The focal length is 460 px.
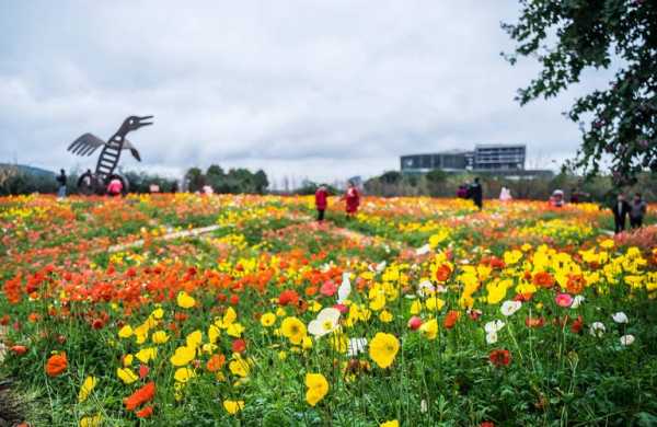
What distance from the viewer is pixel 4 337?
4773 millimetres

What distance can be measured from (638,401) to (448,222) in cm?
1315

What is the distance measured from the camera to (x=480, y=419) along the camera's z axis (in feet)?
7.91

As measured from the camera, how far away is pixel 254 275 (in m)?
4.55

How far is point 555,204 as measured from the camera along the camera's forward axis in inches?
872

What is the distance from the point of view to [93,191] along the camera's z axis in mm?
23203

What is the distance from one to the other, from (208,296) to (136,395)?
4029 mm

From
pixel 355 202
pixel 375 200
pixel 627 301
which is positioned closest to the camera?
pixel 627 301

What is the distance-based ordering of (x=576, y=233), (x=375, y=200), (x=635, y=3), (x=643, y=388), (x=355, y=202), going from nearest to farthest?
(x=643, y=388) < (x=635, y=3) < (x=576, y=233) < (x=355, y=202) < (x=375, y=200)

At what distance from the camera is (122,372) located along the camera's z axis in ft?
8.05

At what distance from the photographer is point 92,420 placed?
90.7 inches

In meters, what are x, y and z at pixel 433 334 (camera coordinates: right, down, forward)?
(0.51, 0.59, 2.26)

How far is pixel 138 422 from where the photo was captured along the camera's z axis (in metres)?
3.33

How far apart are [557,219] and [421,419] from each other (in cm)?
1566

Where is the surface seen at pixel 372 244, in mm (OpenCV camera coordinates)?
(1161, 817, 12102)

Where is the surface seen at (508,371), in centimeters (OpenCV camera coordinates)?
(108, 95, 277)

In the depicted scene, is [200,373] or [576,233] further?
[576,233]

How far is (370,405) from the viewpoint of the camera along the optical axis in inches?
96.7

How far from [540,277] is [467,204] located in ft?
67.7

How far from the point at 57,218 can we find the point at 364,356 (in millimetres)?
14736

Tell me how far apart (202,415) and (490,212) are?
57.3ft

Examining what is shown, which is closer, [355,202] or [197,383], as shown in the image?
[197,383]

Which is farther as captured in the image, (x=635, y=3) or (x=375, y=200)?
(x=375, y=200)
